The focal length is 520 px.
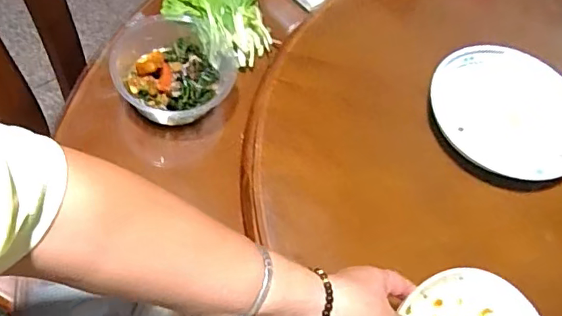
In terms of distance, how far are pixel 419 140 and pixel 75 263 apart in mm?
462

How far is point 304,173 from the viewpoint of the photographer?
1.959ft

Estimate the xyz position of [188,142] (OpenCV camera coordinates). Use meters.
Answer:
(-0.118, -0.020, 0.635)

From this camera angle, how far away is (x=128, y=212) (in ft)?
0.922

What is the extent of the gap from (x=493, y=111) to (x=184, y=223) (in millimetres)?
472

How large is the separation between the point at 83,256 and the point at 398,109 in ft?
1.526

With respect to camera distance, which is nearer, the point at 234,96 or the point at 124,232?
the point at 124,232

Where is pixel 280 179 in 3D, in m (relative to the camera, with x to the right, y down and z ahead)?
(-0.004, 0.024, 0.589)

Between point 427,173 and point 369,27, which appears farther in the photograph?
point 369,27

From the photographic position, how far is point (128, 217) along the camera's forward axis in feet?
0.923

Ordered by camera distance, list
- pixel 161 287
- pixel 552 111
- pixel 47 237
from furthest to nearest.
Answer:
pixel 552 111 → pixel 161 287 → pixel 47 237

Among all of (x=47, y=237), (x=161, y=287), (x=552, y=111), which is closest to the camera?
(x=47, y=237)

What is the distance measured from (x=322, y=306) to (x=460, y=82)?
40.3 cm

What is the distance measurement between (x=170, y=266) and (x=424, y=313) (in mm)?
265

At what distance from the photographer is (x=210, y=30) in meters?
0.657

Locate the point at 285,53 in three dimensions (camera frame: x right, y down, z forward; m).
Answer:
(0.001, -0.133, 0.669)

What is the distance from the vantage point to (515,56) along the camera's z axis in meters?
0.678

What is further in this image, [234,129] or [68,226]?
[234,129]

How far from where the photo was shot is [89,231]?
0.271m

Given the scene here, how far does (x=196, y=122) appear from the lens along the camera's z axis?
638mm

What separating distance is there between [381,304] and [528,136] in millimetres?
355

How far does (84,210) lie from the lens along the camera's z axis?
265mm

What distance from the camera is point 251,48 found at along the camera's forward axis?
2.238ft
